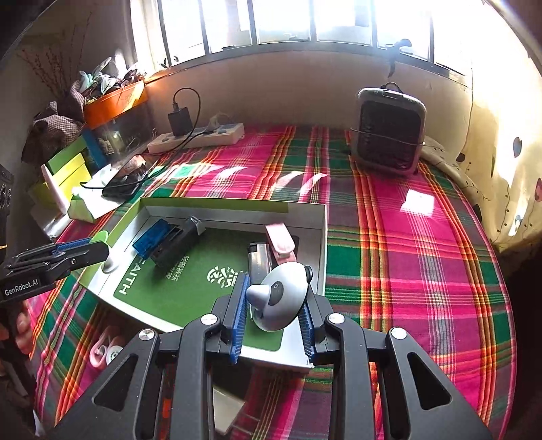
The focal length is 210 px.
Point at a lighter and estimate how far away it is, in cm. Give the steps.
Location: (258, 261)
Opposite edges: (248, 263), (271, 262)
Span in pixels = sqrt((271 - 248)^2 + (263 - 262)^2) = 23 px
Physical span: about 2.1 cm
Depth = focal length * physical span / span in pixels = 210 * 2.1 / 23 = 19.2 cm
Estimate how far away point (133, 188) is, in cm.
32.2
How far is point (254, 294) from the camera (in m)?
0.101
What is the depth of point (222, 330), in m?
0.073
